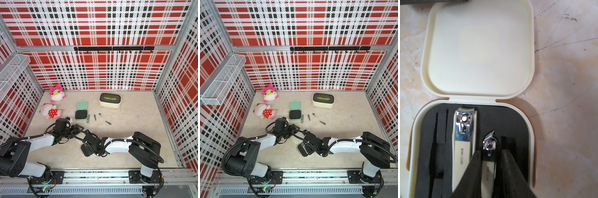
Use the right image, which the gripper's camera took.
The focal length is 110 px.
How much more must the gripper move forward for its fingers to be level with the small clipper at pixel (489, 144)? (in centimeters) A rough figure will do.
1
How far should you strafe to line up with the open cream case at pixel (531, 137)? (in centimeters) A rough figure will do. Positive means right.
4
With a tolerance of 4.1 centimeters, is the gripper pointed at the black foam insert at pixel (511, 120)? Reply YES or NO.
YES.
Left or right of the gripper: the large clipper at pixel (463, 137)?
left
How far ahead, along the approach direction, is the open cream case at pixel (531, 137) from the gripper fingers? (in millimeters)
17
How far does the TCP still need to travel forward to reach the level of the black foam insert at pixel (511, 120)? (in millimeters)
25
